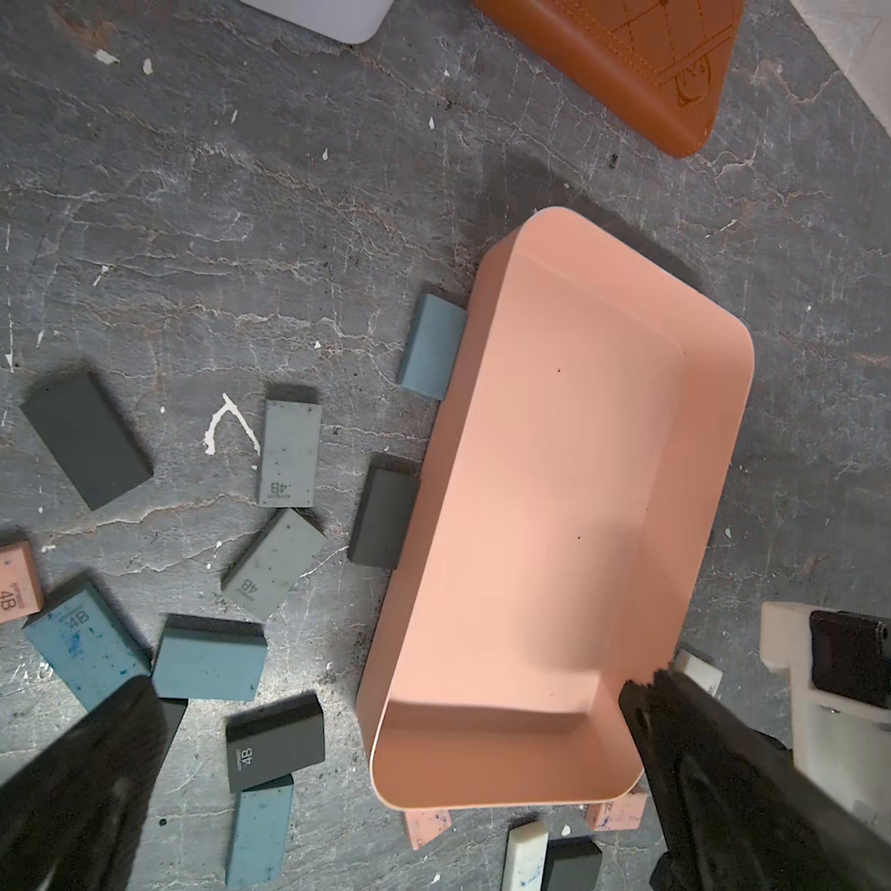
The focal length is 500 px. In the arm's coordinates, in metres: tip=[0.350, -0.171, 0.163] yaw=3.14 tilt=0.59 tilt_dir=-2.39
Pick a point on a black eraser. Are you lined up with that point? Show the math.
Black eraser: at (278, 734)
Spot straight below the gripper: (270, 527)
Gap right in the picture ≈ 0.001 m
Gap up in the picture ≈ -0.091 m
Picture right, in the arm's axes = (cos(yaw), sin(yaw)) = (cos(3.14), sin(3.14)) = (-1.000, 0.002)
Picture up, in the arm's axes = (-sin(yaw), cos(yaw)) = (-0.002, -1.000)
Move = gap right × picture right + gap up × picture up = 0.001 × (-1.000, 0.002) + (-0.091) × (-0.002, -1.000) = (-0.001, 0.091) m
Goal = tip + move = (0.350, -0.171) + (-0.001, 0.091) = (0.349, -0.080) m
Distance to move = √((-0.001)² + 0.091²) = 0.091 m
Lined up (within 0.02 m)? 0.091 ≥ 0.02, so no
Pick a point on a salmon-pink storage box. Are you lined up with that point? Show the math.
Salmon-pink storage box: at (595, 403)
Spot straight below the gripper: (270, 527)
Gap right in the picture ≈ 0.189 m
Gap up in the picture ≈ 0.046 m
Picture right, in the arm's axes = (cos(yaw), sin(yaw)) = (cos(3.14), sin(3.14)) = (-1.000, 0.002)
Picture up, in the arm's axes = (-sin(yaw), cos(yaw)) = (-0.002, -1.000)
Move = gap right × picture right + gap up × picture up = 0.189 × (-1.000, 0.002) + 0.046 × (-0.002, -1.000) = (-0.189, -0.046) m
Goal = tip + move = (0.350, -0.171) + (-0.189, -0.046) = (0.161, -0.217) m
Distance to move = √((-0.189)² + (-0.046)²) = 0.195 m
Lined up (within 0.02 m)? 0.195 ≥ 0.02, so no
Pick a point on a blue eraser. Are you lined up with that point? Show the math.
Blue eraser: at (75, 632)
Spot straight below the gripper: (270, 527)
Gap right in the picture ≈ -0.074 m
Gap up in the picture ≈ -0.030 m
Picture right, in the arm's axes = (cos(yaw), sin(yaw)) = (cos(3.14), sin(3.14)) = (-1.000, 0.002)
Picture up, in the arm's axes = (-sin(yaw), cos(yaw)) = (-0.002, -1.000)
Move = gap right × picture right + gap up × picture up = -0.074 × (-1.000, 0.002) + (-0.030) × (-0.002, -1.000) = (0.074, 0.030) m
Goal = tip + move = (0.350, -0.171) + (0.074, 0.030) = (0.424, -0.141) m
Distance to move = √(0.074² + 0.030²) = 0.080 m
Lined up (within 0.02 m)? 0.080 ≥ 0.02, so no
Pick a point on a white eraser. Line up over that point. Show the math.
White eraser: at (525, 855)
Spot straight below the gripper: (270, 527)
Gap right in the picture ≈ 0.145 m
Gap up in the picture ≈ -0.208 m
Picture right, in the arm's axes = (cos(yaw), sin(yaw)) = (cos(3.14), sin(3.14)) = (-1.000, 0.002)
Picture up, in the arm's axes = (-sin(yaw), cos(yaw)) = (-0.002, -1.000)
Move = gap right × picture right + gap up × picture up = 0.145 × (-1.000, 0.002) + (-0.208) × (-0.002, -1.000) = (-0.145, 0.208) m
Goal = tip + move = (0.350, -0.171) + (-0.145, 0.208) = (0.205, 0.037) m
Distance to move = √((-0.145)² + 0.208²) = 0.254 m
Lined up to begin with (within 0.02 m)? 0.254 ≥ 0.02, so no
